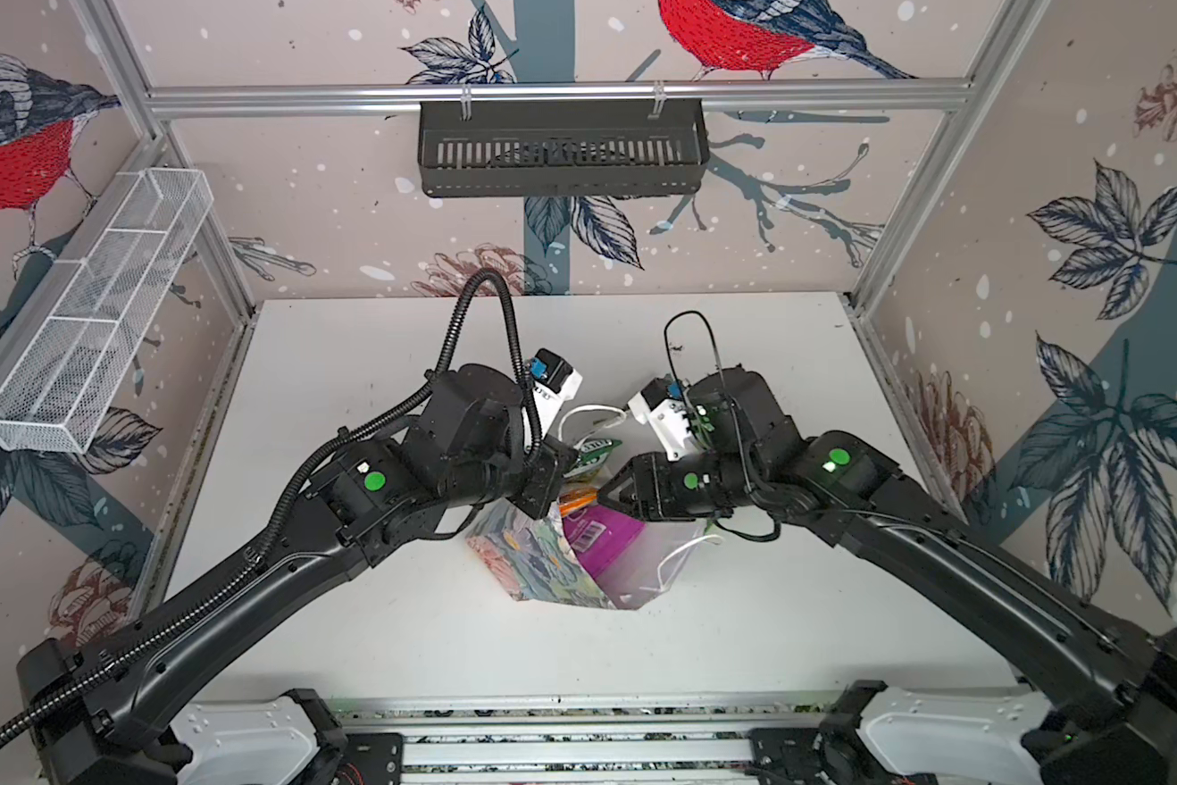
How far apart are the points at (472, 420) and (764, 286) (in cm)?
92.2
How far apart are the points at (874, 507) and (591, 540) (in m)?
0.36
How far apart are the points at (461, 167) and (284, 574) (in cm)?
66.1
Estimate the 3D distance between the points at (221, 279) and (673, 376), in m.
0.90
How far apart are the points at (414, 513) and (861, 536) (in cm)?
33.6
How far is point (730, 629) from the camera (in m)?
0.86
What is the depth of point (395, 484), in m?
0.48
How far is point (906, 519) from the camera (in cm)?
48.5
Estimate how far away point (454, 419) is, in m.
0.49
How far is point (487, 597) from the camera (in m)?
0.88
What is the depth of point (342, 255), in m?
1.20
